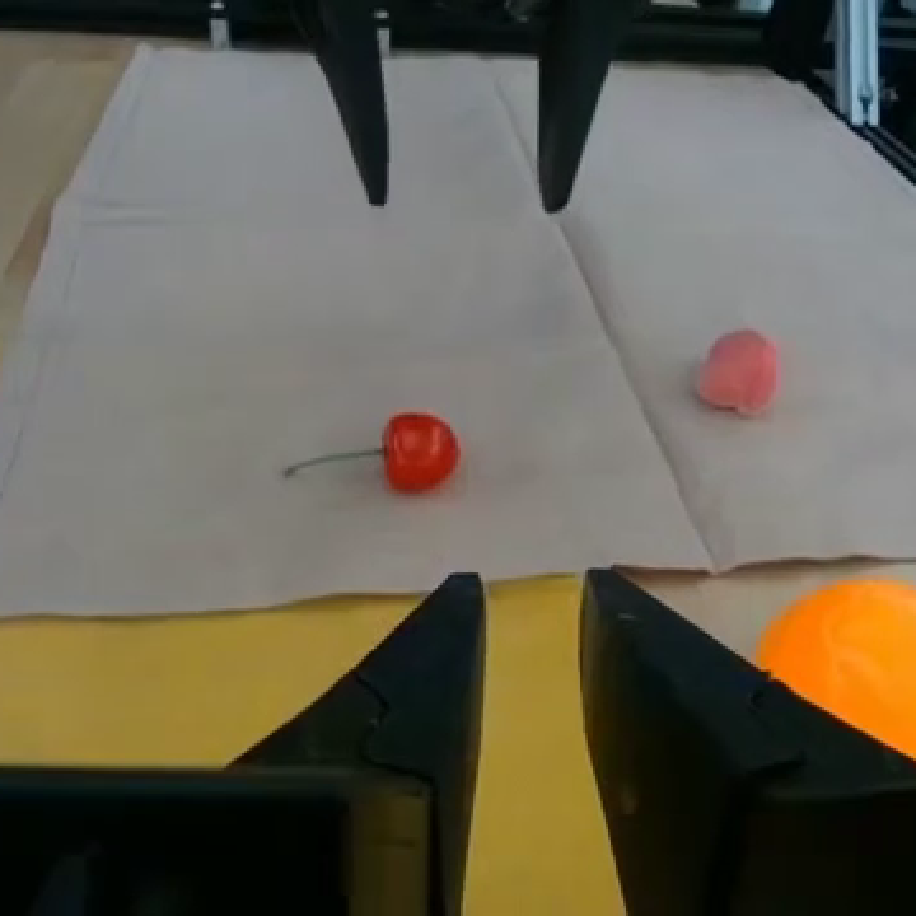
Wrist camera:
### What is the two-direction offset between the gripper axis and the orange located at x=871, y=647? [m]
It's 0.082 meters to the right and 0.045 meters down in the gripper's frame.

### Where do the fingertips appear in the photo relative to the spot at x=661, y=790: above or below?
The fingertips appear above the spot at x=661, y=790 in the photo.

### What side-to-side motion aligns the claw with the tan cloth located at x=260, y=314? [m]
My estimate is 0.089 meters to the left.

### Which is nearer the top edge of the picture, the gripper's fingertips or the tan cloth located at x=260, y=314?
The tan cloth located at x=260, y=314 is nearer the top of the picture than the gripper's fingertips.

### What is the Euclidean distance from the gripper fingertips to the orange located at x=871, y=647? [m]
Around 0.112 meters to the orange located at x=871, y=647.

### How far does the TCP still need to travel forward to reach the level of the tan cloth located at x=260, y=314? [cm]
Estimated 23.0 centimeters.

